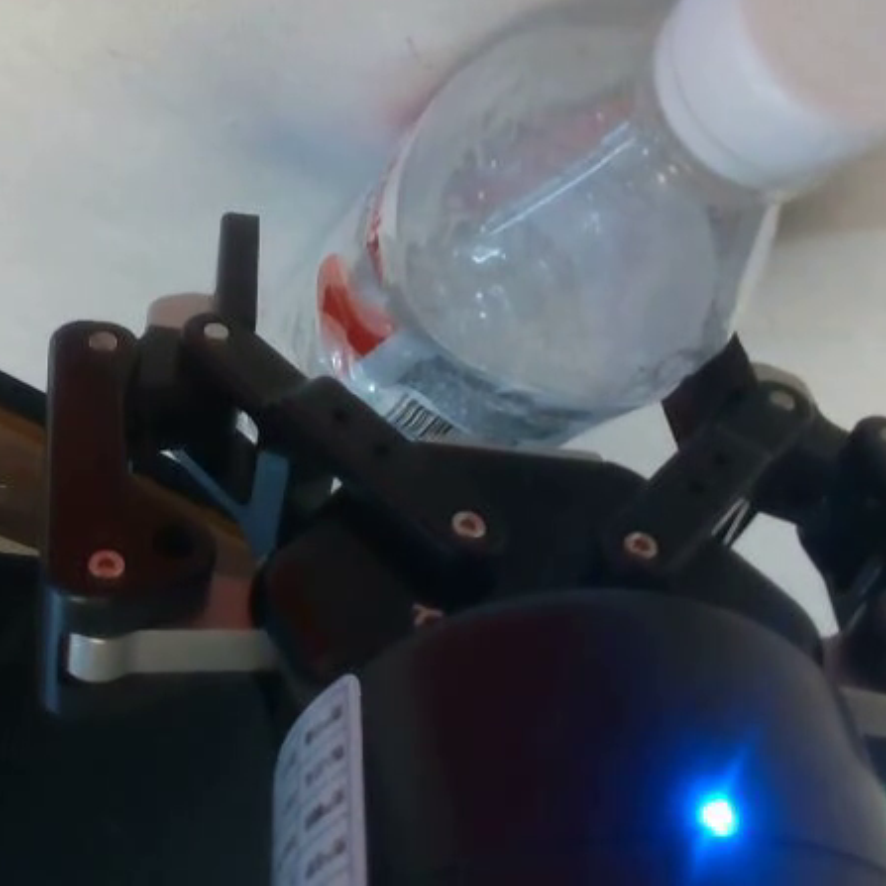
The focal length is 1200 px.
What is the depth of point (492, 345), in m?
0.21
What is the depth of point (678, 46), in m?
0.16
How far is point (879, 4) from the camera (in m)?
0.16
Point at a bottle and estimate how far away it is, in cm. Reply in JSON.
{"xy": [550, 256], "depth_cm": 19.3}
